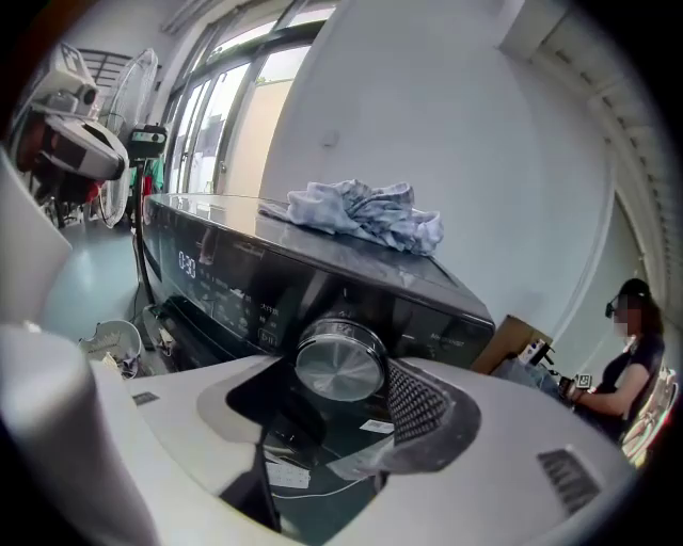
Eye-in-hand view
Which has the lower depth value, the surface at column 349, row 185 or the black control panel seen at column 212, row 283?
That would be the black control panel seen at column 212, row 283.
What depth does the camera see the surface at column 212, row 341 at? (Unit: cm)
Approximately 11.1 cm.
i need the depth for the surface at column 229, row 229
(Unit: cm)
Roughly 9.2 cm.
